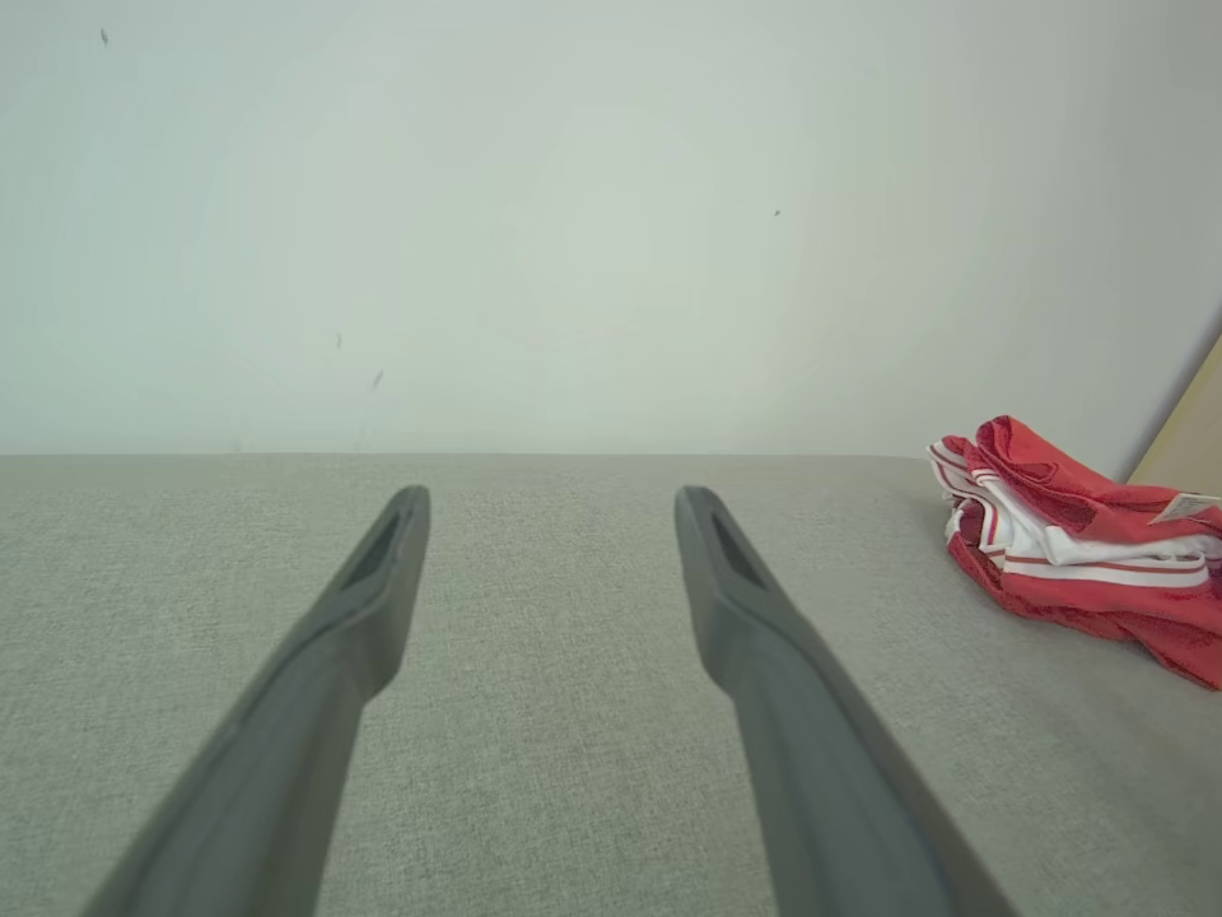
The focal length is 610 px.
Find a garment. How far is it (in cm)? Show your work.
Pixel: (1058, 543)
Edges: (1082, 630), (1144, 486)
Size in the image = √((1144 - 1082)² + (630 - 486)²) = 157 px
True size ≈ 9.7 cm
Distance from the camera = focal length × true size / size in the image = 610 × 9.7 / 157 = 37.7 cm
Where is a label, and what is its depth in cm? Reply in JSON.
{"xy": [1188, 504], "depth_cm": 34.1}
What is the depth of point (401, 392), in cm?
54.8
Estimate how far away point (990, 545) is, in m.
0.38
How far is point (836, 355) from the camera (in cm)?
68.9
